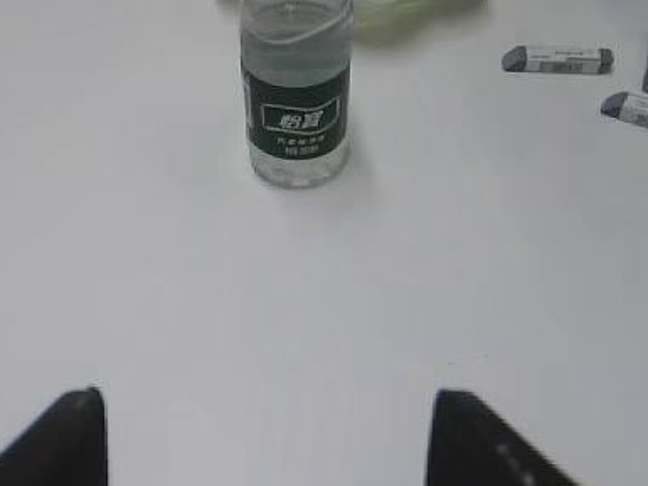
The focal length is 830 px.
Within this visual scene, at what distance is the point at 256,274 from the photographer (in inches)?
17.29

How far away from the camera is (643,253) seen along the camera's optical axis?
0.451m

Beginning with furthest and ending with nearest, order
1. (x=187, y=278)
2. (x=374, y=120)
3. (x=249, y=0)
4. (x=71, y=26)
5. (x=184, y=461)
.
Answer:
(x=71, y=26) > (x=374, y=120) > (x=187, y=278) > (x=249, y=0) > (x=184, y=461)

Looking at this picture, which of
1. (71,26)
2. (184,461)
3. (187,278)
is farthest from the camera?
(71,26)

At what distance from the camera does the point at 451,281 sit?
438 millimetres

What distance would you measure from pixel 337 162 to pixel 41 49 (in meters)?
0.242

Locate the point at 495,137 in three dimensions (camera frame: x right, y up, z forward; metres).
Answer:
(0.102, 0.064, 0.509)

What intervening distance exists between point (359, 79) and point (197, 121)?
110 mm

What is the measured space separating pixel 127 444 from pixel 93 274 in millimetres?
104

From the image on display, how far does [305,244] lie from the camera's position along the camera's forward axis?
0.453 m

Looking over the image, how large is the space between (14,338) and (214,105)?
0.660 feet

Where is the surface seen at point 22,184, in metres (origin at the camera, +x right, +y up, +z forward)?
(-0.180, 0.035, 0.482)

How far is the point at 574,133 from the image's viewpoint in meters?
0.511

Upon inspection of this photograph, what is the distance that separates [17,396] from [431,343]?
0.202 metres

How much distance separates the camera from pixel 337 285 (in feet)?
1.429

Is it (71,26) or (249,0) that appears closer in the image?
(249,0)

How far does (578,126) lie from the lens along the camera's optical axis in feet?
1.687

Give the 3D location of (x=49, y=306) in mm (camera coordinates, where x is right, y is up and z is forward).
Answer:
(-144, -34, 425)

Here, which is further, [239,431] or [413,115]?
[413,115]

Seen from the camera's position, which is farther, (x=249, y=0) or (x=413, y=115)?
(x=413, y=115)

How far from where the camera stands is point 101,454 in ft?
0.373

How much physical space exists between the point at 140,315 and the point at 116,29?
255 millimetres

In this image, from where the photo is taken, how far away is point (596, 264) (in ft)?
1.463
